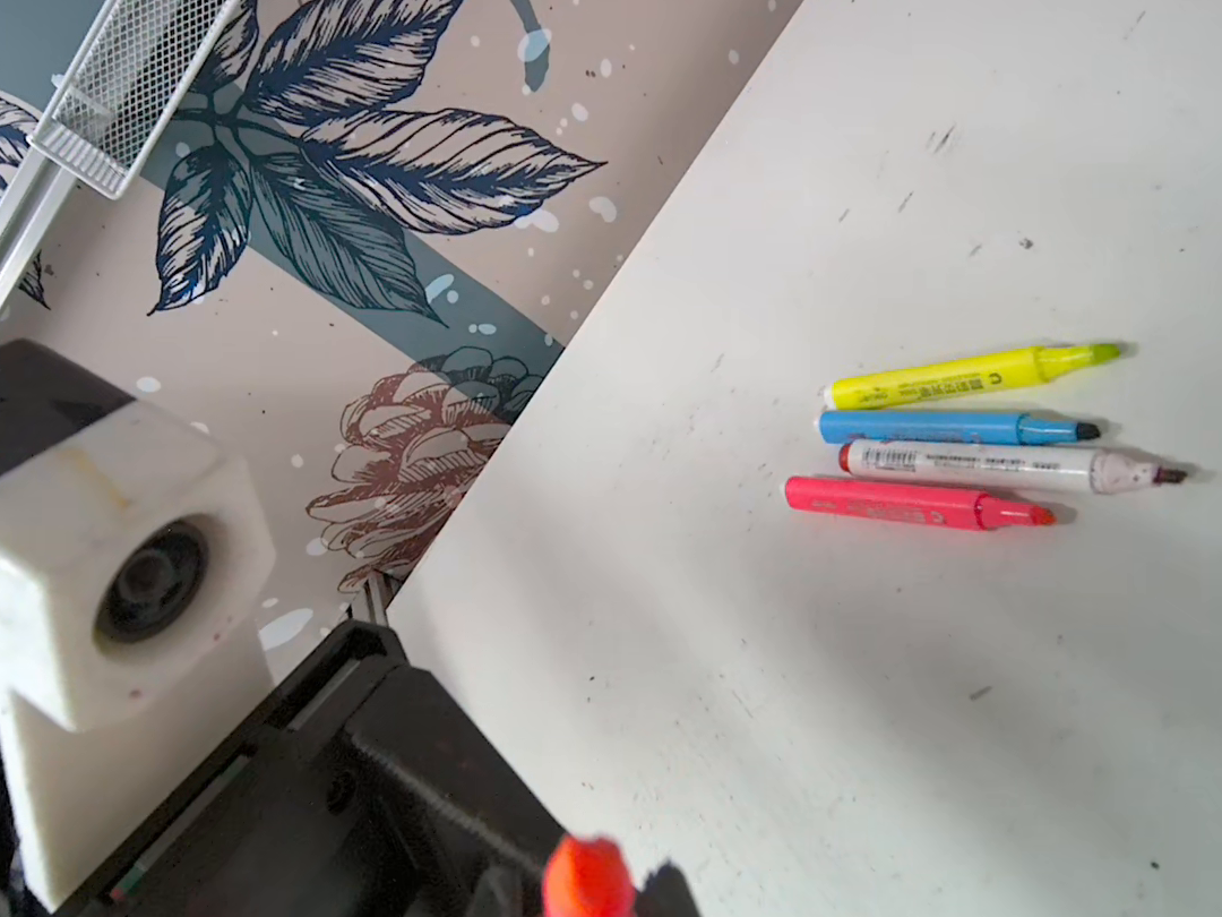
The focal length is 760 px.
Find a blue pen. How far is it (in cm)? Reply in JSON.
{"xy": [845, 426], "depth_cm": 36.0}
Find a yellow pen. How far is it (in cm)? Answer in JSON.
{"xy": [1018, 369], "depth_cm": 30.9}
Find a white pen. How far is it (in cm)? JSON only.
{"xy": [936, 463], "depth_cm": 31.5}
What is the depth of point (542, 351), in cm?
70.9
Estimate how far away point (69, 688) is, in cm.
10.2
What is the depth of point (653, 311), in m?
0.561
